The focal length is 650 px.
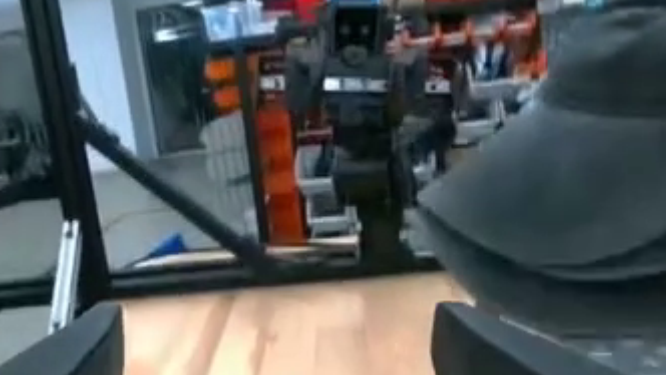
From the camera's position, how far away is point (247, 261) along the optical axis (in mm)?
792

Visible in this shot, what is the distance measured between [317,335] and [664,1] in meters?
0.415

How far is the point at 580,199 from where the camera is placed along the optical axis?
0.285 m

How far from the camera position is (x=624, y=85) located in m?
0.293

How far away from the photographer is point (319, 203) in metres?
2.627

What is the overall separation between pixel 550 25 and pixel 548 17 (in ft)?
0.104

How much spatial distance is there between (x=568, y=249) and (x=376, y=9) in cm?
39.6

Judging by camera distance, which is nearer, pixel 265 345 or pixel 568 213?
pixel 568 213

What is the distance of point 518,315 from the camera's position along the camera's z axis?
0.283m

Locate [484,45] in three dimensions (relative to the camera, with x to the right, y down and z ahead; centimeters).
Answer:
(53.3, -51.7, 251.8)

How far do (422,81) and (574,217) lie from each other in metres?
0.341

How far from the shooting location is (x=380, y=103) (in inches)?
24.33

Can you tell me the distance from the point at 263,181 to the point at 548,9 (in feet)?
4.488

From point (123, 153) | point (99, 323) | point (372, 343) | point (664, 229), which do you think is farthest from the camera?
point (123, 153)

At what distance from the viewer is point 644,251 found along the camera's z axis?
10.72 inches

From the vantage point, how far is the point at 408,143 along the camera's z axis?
75.4 centimetres

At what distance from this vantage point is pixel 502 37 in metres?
2.520

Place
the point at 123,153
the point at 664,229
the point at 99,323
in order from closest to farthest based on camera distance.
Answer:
the point at 99,323
the point at 664,229
the point at 123,153

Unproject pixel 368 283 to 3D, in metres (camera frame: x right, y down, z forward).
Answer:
(0.038, 0.113, 0.771)

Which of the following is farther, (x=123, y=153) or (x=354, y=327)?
(x=123, y=153)

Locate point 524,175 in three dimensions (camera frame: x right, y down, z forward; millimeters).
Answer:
(82, -5, 304)

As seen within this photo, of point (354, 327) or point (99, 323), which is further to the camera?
point (354, 327)

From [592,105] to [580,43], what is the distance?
0.040 meters
